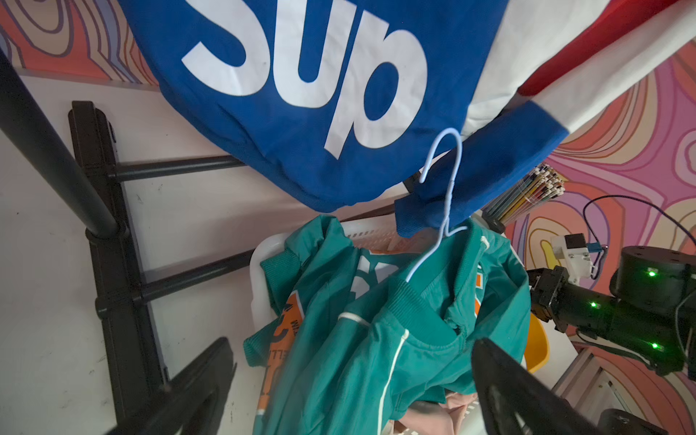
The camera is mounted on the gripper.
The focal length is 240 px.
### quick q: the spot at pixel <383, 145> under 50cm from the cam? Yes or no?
yes

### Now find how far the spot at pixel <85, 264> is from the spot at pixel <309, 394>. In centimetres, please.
Estimated: 30.3cm.

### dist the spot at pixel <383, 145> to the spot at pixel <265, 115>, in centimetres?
My estimate is 12.2cm.

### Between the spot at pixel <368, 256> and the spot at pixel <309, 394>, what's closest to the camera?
That's the spot at pixel <309, 394>.

